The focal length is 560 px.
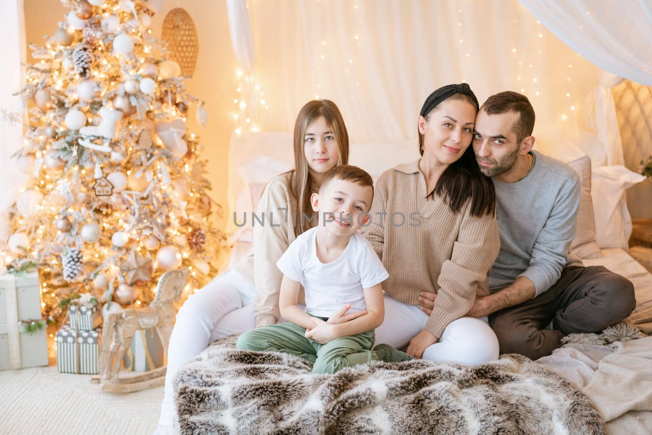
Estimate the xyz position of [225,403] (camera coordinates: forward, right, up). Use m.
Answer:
(1.28, -0.23, -0.43)

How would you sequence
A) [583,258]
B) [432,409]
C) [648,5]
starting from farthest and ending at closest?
[583,258] → [648,5] → [432,409]

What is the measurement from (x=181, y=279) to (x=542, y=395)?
59.7 inches

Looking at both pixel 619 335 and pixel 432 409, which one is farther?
pixel 619 335

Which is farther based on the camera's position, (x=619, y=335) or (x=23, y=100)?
(x=23, y=100)

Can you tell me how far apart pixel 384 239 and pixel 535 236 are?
1.85 feet

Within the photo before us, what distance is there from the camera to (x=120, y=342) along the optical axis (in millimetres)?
2211

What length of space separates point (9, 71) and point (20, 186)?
53 centimetres

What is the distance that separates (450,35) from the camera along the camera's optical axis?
2.84 m

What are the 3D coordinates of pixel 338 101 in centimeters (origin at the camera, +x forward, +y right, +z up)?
(292, 7, 61)

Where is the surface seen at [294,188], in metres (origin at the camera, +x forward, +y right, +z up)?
(1.92, -0.11, 0.10)

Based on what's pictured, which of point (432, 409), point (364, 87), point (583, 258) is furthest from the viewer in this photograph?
point (364, 87)

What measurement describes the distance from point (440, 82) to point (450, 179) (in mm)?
1234

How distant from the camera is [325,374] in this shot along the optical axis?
140 centimetres

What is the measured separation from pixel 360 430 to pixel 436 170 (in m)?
0.93

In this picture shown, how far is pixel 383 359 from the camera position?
1628 millimetres

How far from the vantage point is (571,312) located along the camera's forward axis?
6.08ft

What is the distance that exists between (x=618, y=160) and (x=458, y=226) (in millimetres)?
1538

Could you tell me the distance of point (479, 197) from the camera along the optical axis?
5.82 feet

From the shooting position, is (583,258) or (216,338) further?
(583,258)

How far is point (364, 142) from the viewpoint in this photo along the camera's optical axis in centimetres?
284

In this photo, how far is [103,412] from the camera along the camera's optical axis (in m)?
2.10

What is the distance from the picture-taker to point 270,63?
9.87ft
